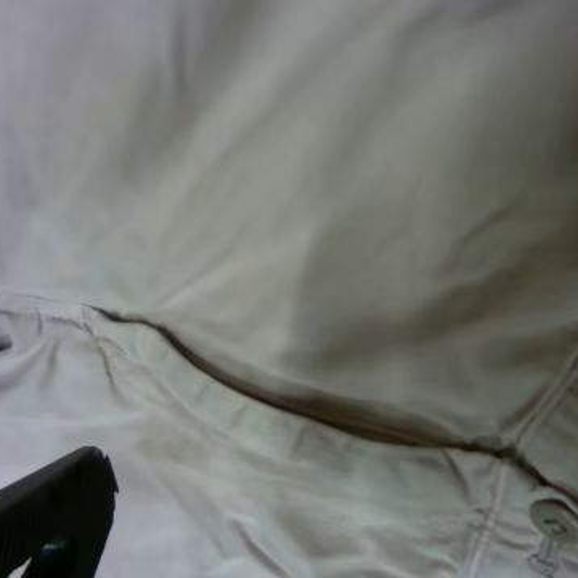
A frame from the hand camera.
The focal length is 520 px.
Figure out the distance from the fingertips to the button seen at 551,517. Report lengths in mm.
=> Around 107 mm to the button seen at 551,517.
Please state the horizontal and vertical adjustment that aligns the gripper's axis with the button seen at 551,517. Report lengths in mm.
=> The gripper should go 64 mm to the right and 68 mm down.
